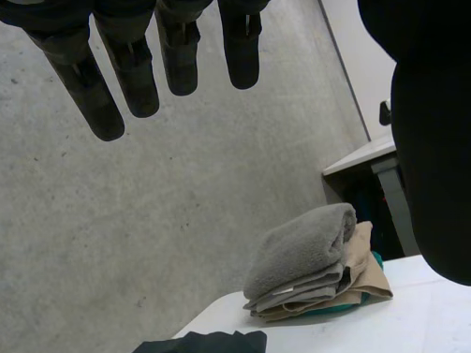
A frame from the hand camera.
Work out how far the grey cloth seen at 305,245 is from the camera's viewpoint. [cm] Reply in plain English. About 58.5 cm from the camera.
Can u tell how long the grey cloth seen at 305,245 is
[cm] Reply in plain English. About 20.9 cm.
